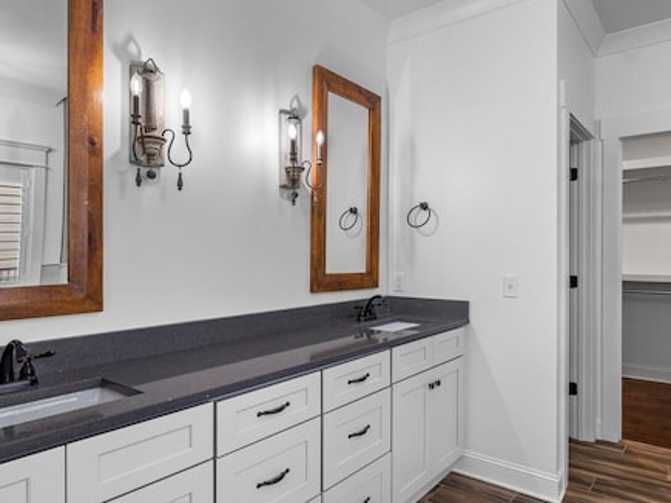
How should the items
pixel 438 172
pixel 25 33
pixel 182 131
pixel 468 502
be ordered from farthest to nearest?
pixel 438 172 > pixel 468 502 > pixel 182 131 > pixel 25 33

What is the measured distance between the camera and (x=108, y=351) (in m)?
1.89

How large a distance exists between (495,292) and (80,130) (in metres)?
2.16

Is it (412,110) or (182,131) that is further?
(412,110)

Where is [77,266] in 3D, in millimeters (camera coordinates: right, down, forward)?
(-883, 51, 1828)

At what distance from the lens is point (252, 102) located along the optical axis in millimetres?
2450

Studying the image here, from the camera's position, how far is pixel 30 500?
117 cm

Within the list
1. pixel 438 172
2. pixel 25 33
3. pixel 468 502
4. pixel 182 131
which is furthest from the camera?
pixel 438 172

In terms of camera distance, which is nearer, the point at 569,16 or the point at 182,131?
the point at 182,131

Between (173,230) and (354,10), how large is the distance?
180 centimetres

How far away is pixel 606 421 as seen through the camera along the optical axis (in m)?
3.35

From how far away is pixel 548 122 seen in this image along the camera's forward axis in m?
2.63

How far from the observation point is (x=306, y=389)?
186 centimetres

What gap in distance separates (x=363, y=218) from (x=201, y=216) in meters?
1.17

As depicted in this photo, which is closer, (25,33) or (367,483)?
(25,33)

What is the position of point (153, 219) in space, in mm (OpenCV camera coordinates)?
(-709, -124, 2058)

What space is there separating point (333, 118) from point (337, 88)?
167mm

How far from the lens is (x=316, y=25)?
112 inches

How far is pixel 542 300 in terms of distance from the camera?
2.66 meters

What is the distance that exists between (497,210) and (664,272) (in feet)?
10.1

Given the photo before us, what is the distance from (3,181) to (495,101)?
92.8 inches

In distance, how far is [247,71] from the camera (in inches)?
95.7

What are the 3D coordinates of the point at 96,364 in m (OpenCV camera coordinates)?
(-0.83, 0.40, 1.86)
